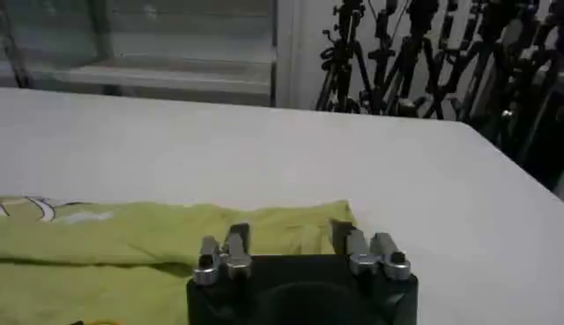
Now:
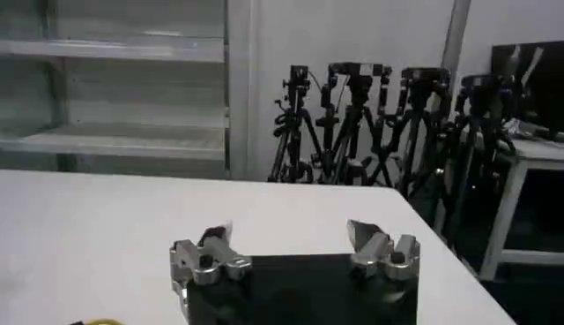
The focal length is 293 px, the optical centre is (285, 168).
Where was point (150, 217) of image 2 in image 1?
[206, 138]
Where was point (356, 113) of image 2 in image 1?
[414, 46]
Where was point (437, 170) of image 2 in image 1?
[504, 113]
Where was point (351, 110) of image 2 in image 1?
[408, 43]
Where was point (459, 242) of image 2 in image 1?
hidden
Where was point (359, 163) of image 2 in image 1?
[411, 104]
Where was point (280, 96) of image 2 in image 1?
[329, 27]
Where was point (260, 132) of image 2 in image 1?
[303, 69]
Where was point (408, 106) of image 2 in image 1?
[477, 37]
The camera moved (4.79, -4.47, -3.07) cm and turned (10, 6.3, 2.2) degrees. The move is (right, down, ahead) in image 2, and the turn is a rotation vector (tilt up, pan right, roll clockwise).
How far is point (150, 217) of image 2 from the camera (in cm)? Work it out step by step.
Match in image 1: (206, 138)
Lens distortion: small
Corrected for the turn = (206, 138) rotated by (-10, -6.3, -2.2) degrees = (170, 193)
Parallax in y = 193 − 217 = -24 px
Pixels from centre = 193 − 168 = 25 px
Depth = (focal length × move down − pixels from centre × move ahead) / parallax = (293 × (-4.47) − 25 × (-3.07)) / (-24) = (-1309.71 − (-76.75)) / (-24) = -1232.96 / (-24) = 51.4 cm
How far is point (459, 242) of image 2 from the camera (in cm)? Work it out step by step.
Match in image 1: hidden, so can't triangulate
Estimated depth ≈ 139.9 cm
